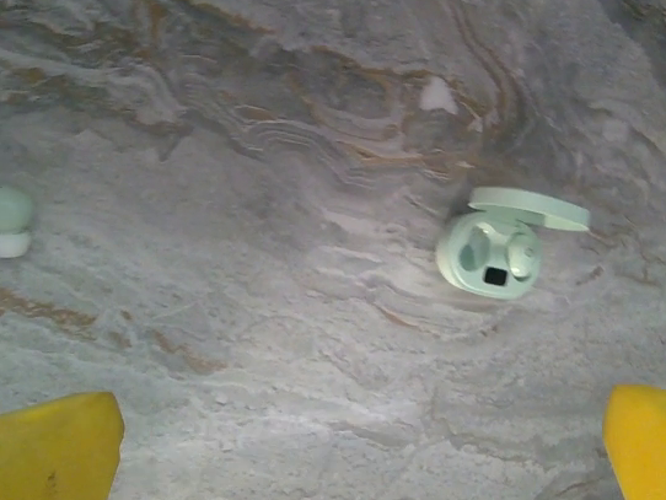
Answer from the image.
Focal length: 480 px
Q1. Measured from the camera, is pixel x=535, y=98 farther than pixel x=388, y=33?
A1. yes

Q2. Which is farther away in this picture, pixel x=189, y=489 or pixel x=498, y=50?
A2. pixel x=498, y=50

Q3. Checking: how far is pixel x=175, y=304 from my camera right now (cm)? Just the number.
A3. 19.8

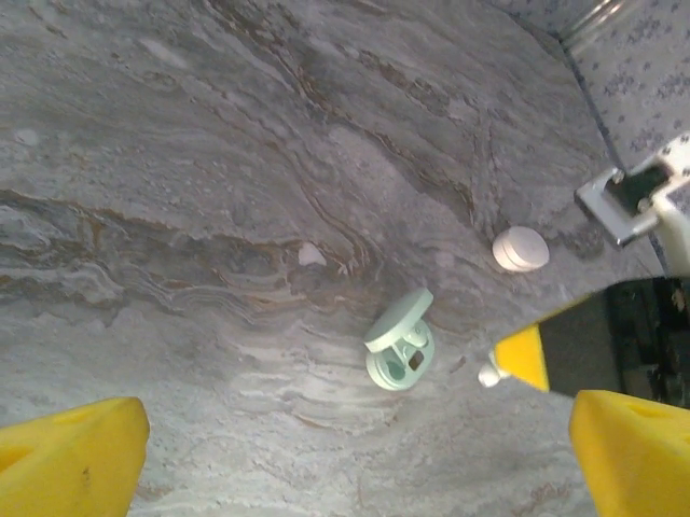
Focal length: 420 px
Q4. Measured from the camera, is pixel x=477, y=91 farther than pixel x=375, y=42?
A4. yes

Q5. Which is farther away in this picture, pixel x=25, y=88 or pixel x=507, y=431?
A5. pixel x=507, y=431

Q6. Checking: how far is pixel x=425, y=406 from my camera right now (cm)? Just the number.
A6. 30.8

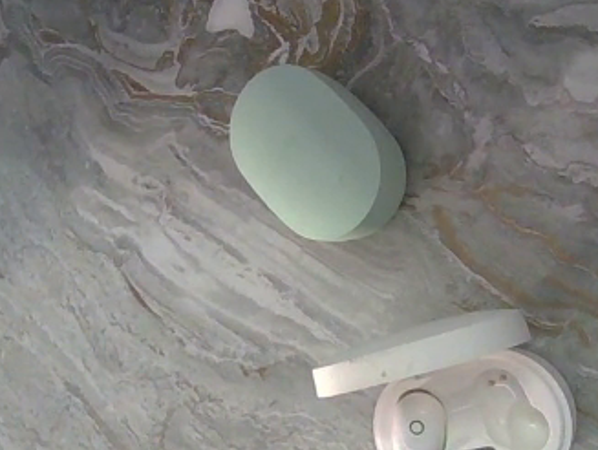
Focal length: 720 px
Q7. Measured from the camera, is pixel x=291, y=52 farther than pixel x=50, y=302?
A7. no

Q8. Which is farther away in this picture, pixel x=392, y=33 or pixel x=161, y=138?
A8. pixel x=161, y=138

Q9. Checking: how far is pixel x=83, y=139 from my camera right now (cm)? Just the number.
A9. 30.4

